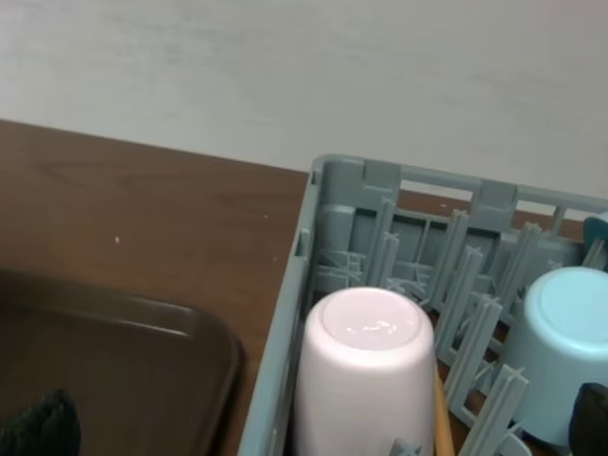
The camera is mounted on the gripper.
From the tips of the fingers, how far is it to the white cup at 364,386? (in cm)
About 10.7 centimetres

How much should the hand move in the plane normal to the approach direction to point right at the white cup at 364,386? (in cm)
Right by 2.0 centimetres, down by 6.2 centimetres

